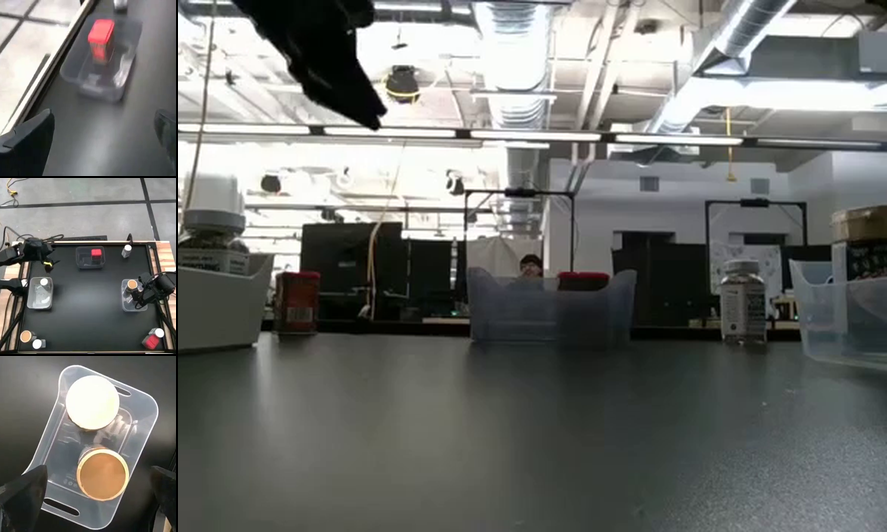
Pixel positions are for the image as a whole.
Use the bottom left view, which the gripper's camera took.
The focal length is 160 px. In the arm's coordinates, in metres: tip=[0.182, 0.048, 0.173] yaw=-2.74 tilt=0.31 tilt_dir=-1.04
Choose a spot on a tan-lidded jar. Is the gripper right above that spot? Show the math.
Tan-lidded jar: at (102, 474)
Spot straight below the gripper: (95, 460)
Offset right in the picture ≈ 0.007 m
Offset up in the picture ≈ -0.015 m
Picture right, in the arm's axes = (cos(yaw), sin(yaw)) = (cos(-2.74), sin(-2.74)) = (-0.920, -0.391)
Picture up, in the arm's axes = (-sin(yaw), cos(yaw)) = (0.391, -0.920)
Move = offset right * picture right + offset up * picture up = 0.007 * (-0.920, -0.391) + (-0.015) * (0.391, -0.920) = (-0.012, 0.011) m
Goal = tip + move = (0.182, 0.048) + (-0.012, 0.011) = (0.170, 0.059) m
Length of the move = sqrt((-0.012)^2 + 0.011^2) = 0.016 m
Lined up (within 0.02 m)? 0.016 < 0.02, so yes
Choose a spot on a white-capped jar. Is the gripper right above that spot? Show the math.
White-capped jar: at (91, 402)
Spot straight below the gripper: (95, 460)
Offset right in the picture ≈ -0.006 m
Offset up in the picture ≈ 0.060 m
Picture right, in the arm's axes = (cos(yaw), sin(yaw)) = (cos(-2.74), sin(-2.74)) = (-0.920, -0.391)
Picture up, in the arm's axes = (-sin(yaw), cos(yaw)) = (0.391, -0.920)
Move = offset right * picture right + offset up * picture up = -0.006 * (-0.920, -0.391) + 0.060 * (0.391, -0.920) = (0.029, -0.053) m
Goal = tip + move = (0.182, 0.048) + (0.029, -0.053) = (0.211, -0.005) m
Length of the move = sqrt(0.029^2 + (-0.053)^2) = 0.060 m
Lined up (within 0.02 m)? 0.060 >= 0.02, so no
